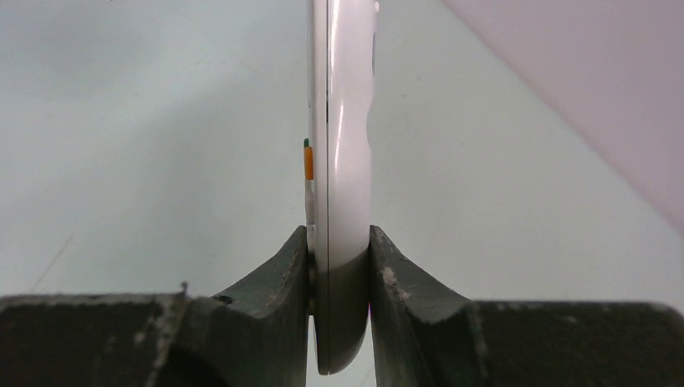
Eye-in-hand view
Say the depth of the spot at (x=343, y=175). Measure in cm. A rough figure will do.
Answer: 10
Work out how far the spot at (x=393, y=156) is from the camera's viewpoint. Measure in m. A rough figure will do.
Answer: 0.43
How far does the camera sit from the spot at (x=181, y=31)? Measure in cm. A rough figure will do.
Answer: 38
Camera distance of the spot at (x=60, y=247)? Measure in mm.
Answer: 268
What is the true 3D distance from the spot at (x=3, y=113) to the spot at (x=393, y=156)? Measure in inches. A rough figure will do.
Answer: 14
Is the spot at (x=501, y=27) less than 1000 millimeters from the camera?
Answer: yep
